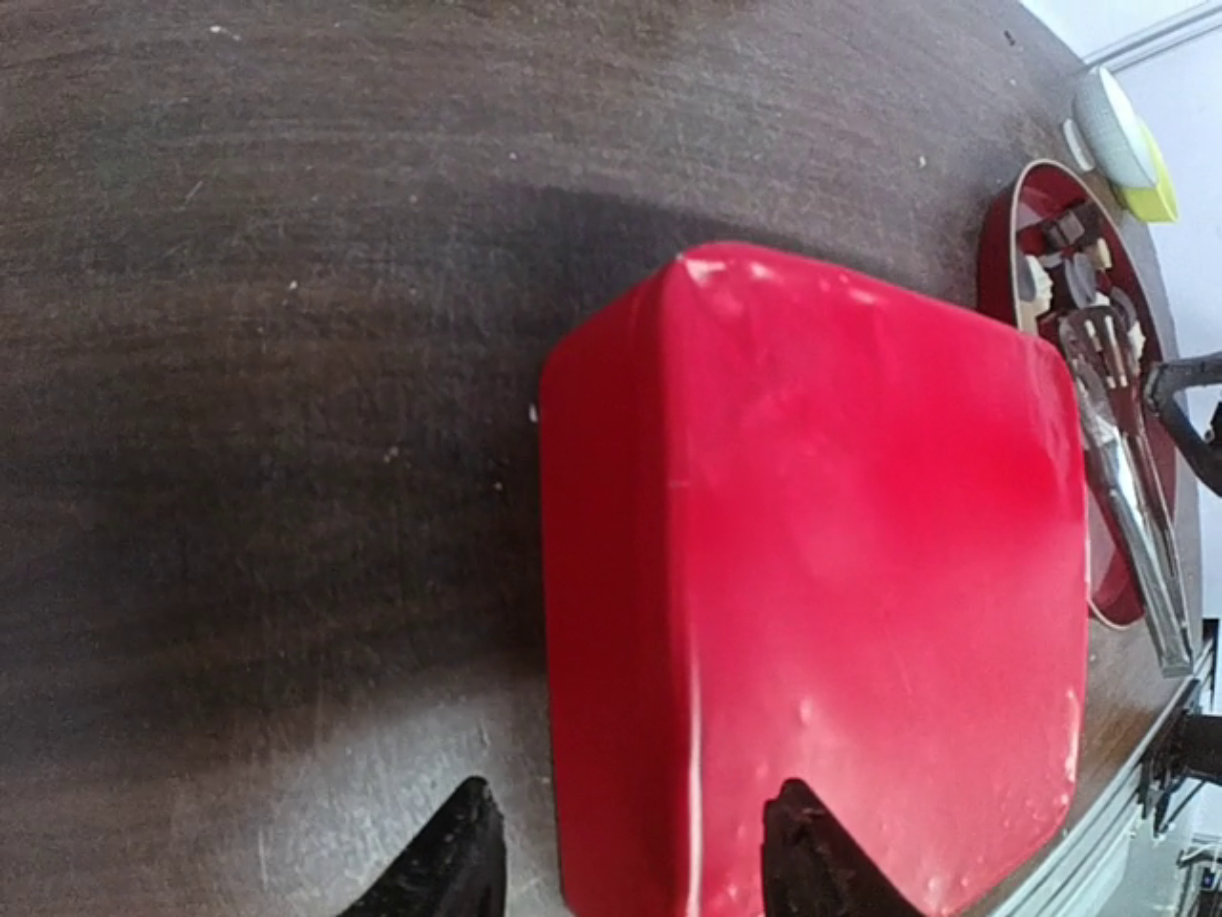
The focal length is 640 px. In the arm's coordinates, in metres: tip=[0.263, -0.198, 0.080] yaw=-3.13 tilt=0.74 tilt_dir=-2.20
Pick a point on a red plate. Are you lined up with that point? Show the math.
Red plate: pixel (1045, 190)
Where the gripper would land if it went straight down: (499, 719)
Gap right in the picture ≈ 0.342 m
Gap up in the picture ≈ 0.282 m
Picture right, in the arm's axes = (cos(yaw), sin(yaw)) = (cos(-3.13), sin(-3.13)) = (-1.000, -0.012)
Picture up, in the arm's axes = (-sin(yaw), cos(yaw)) = (0.012, -1.000)
Move = gap right * picture right + gap up * picture up = 0.342 * (-1.000, -0.012) + 0.282 * (0.012, -1.000) = (-0.339, -0.286) m
New position = tip + move = (0.263, -0.198) + (-0.339, -0.286) = (-0.076, -0.484) m
Length of the move = sqrt((-0.339)^2 + (-0.286)^2) = 0.444 m
Lined up (within 0.02 m)? 0.444 >= 0.02, so no
